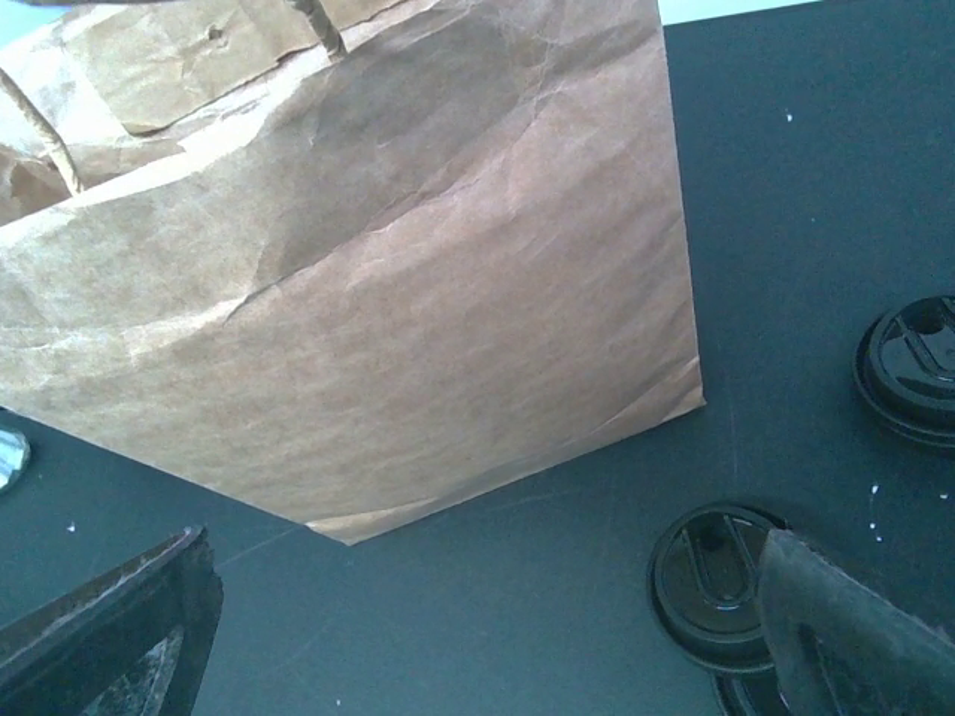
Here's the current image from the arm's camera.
If the gripper moves 7 cm in the direction it points, is it still short of the brown bag near (393, 291), or not? Reply YES or NO.
=> YES
Give the straight-line distance between the round black lid near (906, 351) and the tool tip. [cm] Roughly is fine. Digits only.
=> 32
For alignment with the brown bag near (393, 291), how should the TCP move across and up or down in its own frame in cm? Roughly is fine. Digits only. Count right and up as positive.
=> -3, 1
